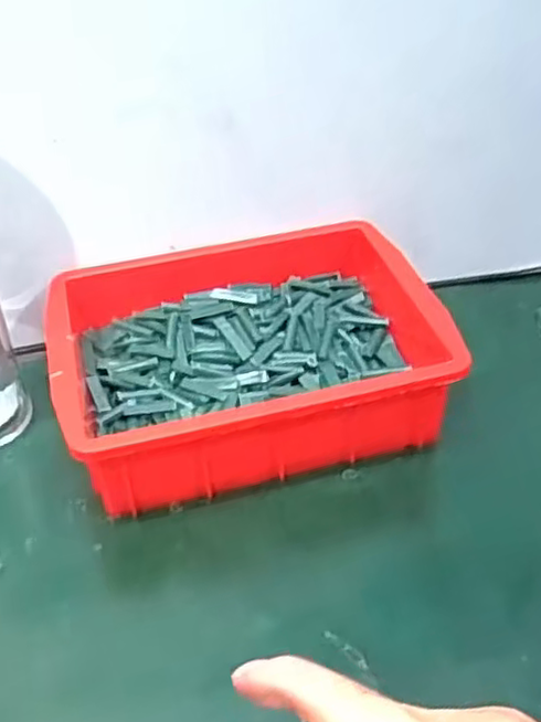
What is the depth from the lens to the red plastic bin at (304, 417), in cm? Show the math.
Edge pixels: (51, 404), (449, 313)
True size parallel to the image plane ≈ 28.4 cm
Size in pixels = sqrt((449 - 51)^2 + (404 - 313)^2) = 408 px
Focal length ≈ 750 px
Depth = focal length * true size / size in pixels = 750 * 28.4 / 408 = 52.2 cm
